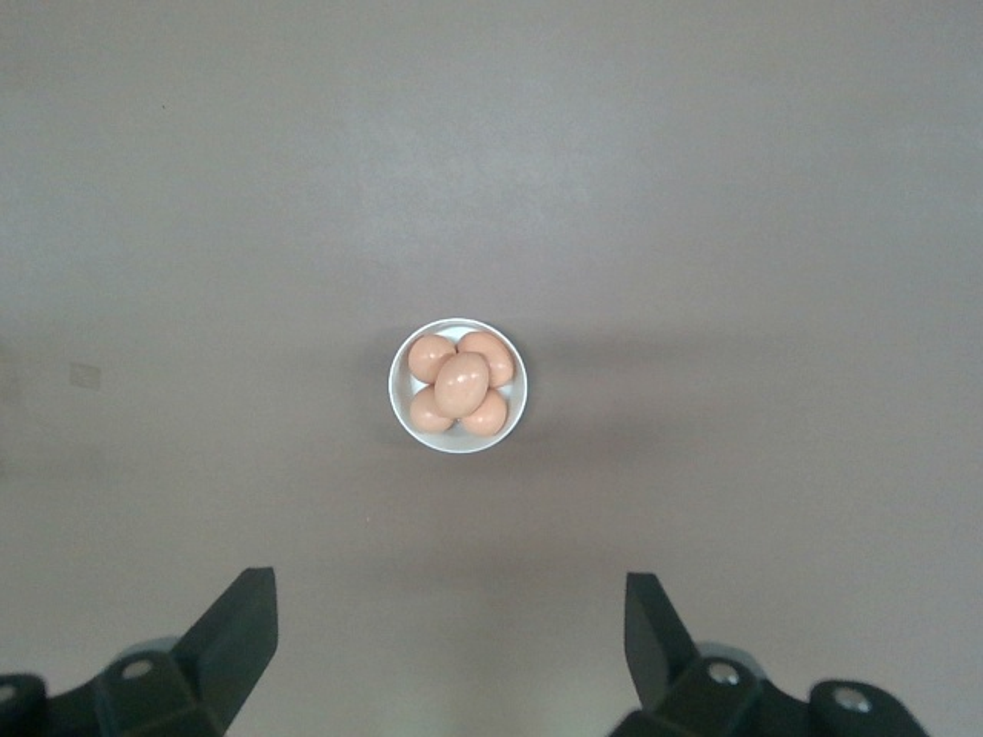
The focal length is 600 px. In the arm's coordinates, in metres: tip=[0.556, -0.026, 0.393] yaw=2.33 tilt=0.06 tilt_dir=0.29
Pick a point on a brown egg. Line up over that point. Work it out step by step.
Brown egg: pixel (479, 341)
Going straight down, the gripper lands at: (489, 371)
Offset right in the picture ≈ -0.009 m
Offset up in the picture ≈ 0.024 m
Picture right, in the arm's axes = (cos(yaw), sin(yaw)) = (cos(2.33), sin(2.33)) = (-0.688, 0.725)
Picture up, in the arm's axes = (-sin(yaw), cos(yaw)) = (-0.725, -0.688)
Move = offset right * picture right + offset up * picture up = -0.009 * (-0.688, 0.725) + 0.024 * (-0.725, -0.688) = (-0.011, -0.023) m
Goal = tip + move = (0.556, -0.026) + (-0.011, -0.023) = (0.545, -0.049) m
Length of the move = sqrt((-0.011)^2 + (-0.023)^2) = 0.025 m
Lined up before the move (within 0.02 m)? 0.025 >= 0.02, so no
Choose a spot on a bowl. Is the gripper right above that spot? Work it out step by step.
Bowl: pixel (404, 384)
Going straight down, the gripper lands at: (489, 371)
Offset right in the picture ≈ -0.077 m
Offset up in the picture ≈ -0.015 m
Picture right, in the arm's axes = (cos(yaw), sin(yaw)) = (cos(2.33), sin(2.33)) = (-0.688, 0.725)
Picture up, in the arm's axes = (-sin(yaw), cos(yaw)) = (-0.725, -0.688)
Move = offset right * picture right + offset up * picture up = -0.077 * (-0.688, 0.725) + (-0.015) * (-0.725, -0.688) = (0.064, -0.046) m
Goal = tip + move = (0.556, -0.026) + (0.064, -0.046) = (0.620, -0.072) m
Length of the move = sqrt(0.064^2 + (-0.046)^2) = 0.079 m
Lined up (within 0.02 m)? 0.079 >= 0.02, so no
